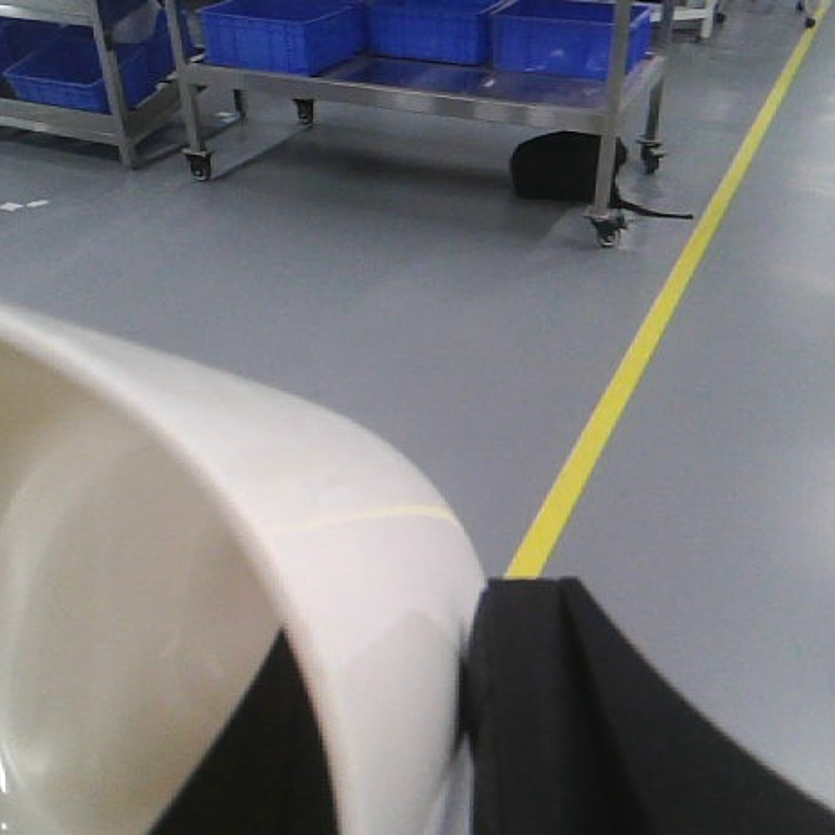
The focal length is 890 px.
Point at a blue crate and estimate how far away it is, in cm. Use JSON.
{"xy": [448, 31], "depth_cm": 281.1}
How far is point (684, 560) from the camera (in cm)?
152.0
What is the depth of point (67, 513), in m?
0.185
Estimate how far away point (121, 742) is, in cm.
17.0
